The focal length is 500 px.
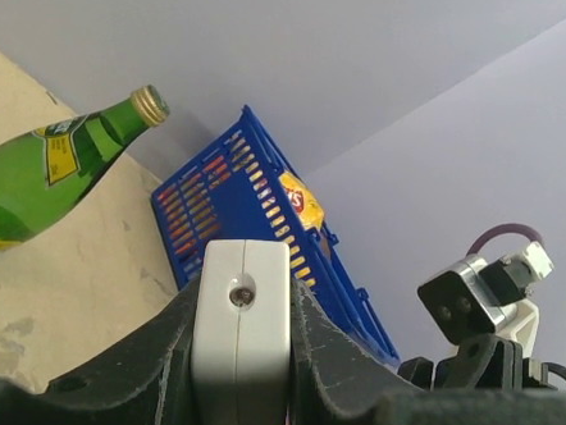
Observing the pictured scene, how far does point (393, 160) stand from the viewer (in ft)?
3.214

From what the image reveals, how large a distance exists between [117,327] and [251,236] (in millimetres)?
222

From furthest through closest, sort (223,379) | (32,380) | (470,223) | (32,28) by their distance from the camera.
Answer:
(470,223) → (32,28) → (32,380) → (223,379)

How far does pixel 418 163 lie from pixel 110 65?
580 millimetres

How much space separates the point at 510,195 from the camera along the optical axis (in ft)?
2.854

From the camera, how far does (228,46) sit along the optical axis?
712 mm

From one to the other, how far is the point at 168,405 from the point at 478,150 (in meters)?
0.939

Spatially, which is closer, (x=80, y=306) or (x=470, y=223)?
(x=80, y=306)

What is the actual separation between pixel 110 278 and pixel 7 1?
32.9 cm

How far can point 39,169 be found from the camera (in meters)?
0.335

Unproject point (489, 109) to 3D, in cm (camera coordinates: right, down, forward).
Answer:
(39.7, -19.8, 95.6)

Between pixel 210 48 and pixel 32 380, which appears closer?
pixel 32 380

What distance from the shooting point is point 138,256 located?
63.5 cm

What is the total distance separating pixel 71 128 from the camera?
341 millimetres

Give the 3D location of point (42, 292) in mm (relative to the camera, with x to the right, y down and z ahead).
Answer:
(-207, 69, 425)

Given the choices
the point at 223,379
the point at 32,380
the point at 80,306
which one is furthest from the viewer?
the point at 80,306

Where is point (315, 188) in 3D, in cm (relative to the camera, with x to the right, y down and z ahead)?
(6.6, -4.8, 101.7)

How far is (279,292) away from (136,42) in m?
0.623

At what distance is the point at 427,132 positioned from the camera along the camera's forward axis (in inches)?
38.70

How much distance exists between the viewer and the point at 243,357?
0.325 feet

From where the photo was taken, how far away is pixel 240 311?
0.346ft

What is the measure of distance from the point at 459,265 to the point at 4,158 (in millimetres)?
303

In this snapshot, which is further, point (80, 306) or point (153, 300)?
point (153, 300)
